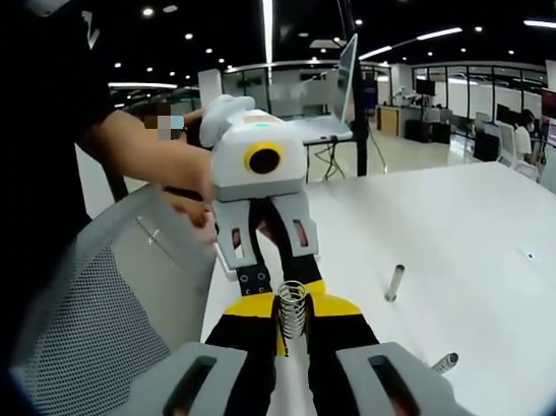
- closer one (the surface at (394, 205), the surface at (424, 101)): The surface at (394, 205).
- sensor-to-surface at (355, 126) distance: 2.0 feet.
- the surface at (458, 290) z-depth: 0.7 feet.
